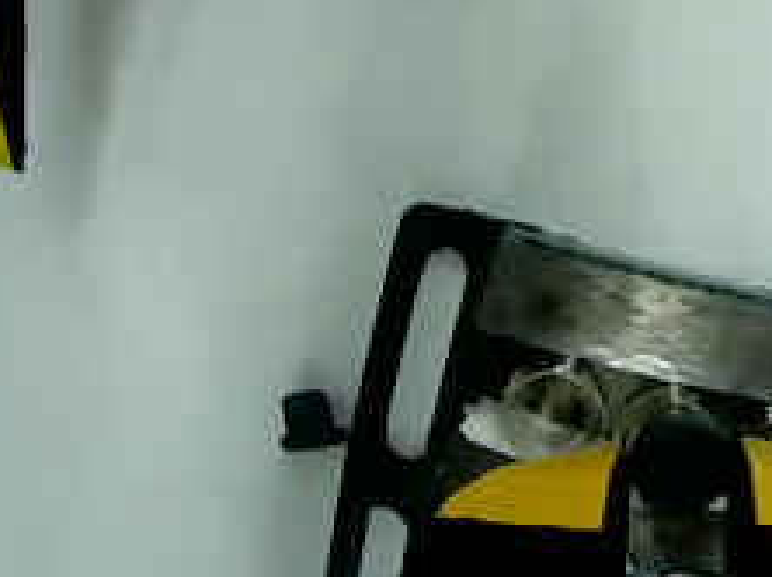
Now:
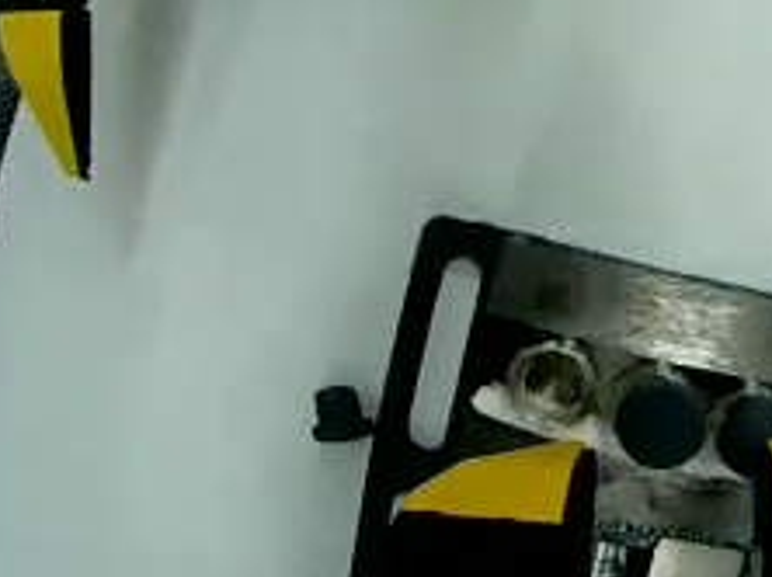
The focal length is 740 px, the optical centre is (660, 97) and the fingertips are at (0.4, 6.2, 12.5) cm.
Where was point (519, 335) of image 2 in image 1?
[514, 354]
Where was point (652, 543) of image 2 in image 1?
out of view
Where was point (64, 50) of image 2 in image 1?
out of view
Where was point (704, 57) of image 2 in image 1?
[717, 30]
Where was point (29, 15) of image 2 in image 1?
out of view
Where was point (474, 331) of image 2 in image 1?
[459, 334]
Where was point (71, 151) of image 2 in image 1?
[2, 137]
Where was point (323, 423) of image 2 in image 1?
[292, 431]
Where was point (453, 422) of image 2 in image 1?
[435, 429]
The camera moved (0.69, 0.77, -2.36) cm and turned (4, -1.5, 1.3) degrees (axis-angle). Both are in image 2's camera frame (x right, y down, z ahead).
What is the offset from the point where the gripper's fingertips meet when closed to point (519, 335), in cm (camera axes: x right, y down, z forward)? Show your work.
Match in image 1: (514, 354)
Lens distortion: large, but it mostly cancels out here
Without the rotation = (514, 354) rotated by (-4, 1.5, -1.3) degrees = (537, 415)
Disparity in y = 415 - 335 = 80 px
Pixels from centre = 415 - 97 = 318 px
Depth = (focal length * move down - pixels from centre * move ahead) / disparity = (740 * 0.77 - 318 * (-2.36)) / 80 = (569.8 - (-750.48)) / 80 = 1320.28 / 80 = 16.5 cm
Right of the camera ≈ -3.3 cm
Down from the camera ≈ 5.6 cm
Offset = (right, down, depth) - fingertips = (-3.3, 5.6, 16.5) - (0.4, 6.2, 12.5) = (-3.7, -0.6, 4.0) cm
Between the fingers? no
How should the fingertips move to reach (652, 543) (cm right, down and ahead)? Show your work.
Match in image 1: out of view, so can't triangulate
Estimated depth ≈ 15.7 cm
Right of the camera ≈ -0.2 cm
Down from the camera ≈ 10.9 cm
Offset = (right, down, depth) - fingertips = (-0.2, 10.9, 15.7) - (0.4, 6.2, 12.5) = (-0.6, 4.7, 3.2) cm
Between the fingers? no
